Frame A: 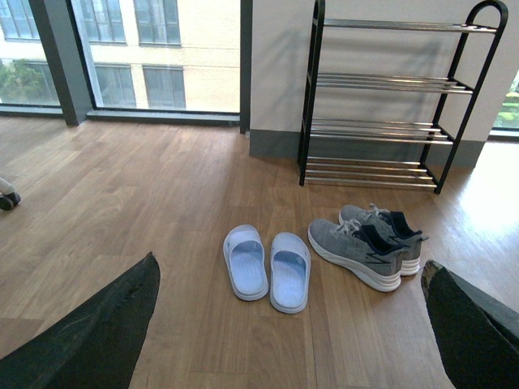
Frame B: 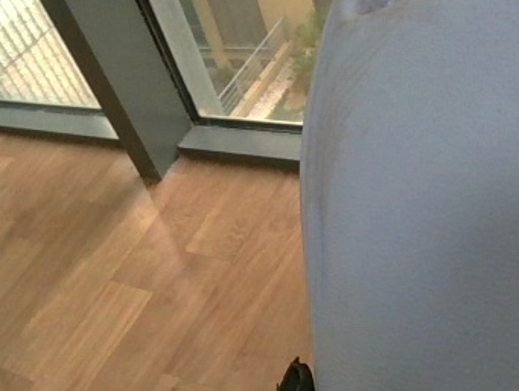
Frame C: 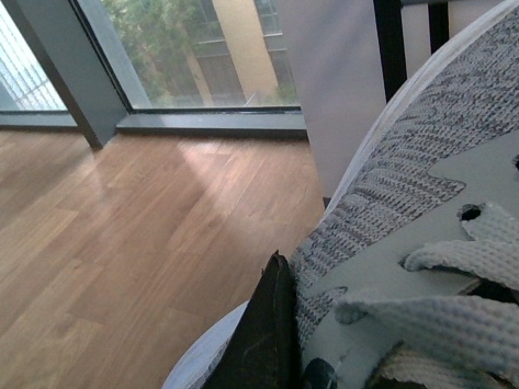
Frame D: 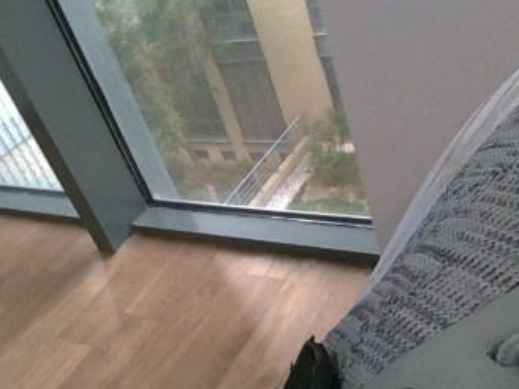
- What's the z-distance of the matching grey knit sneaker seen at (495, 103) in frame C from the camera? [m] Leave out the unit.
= 0.092
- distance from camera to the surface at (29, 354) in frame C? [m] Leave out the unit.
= 0.931
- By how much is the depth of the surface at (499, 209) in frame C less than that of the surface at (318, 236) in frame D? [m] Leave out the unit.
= 1.239
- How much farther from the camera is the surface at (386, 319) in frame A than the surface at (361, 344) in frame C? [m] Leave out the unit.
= 0.621
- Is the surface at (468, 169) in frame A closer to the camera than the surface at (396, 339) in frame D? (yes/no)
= no
